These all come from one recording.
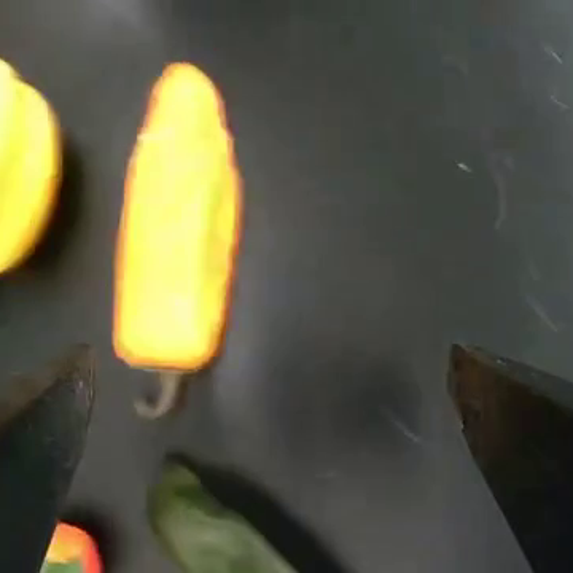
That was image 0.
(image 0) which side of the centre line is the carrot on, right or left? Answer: left
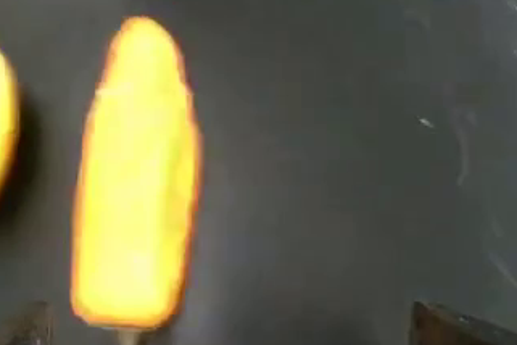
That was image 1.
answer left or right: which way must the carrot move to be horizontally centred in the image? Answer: right
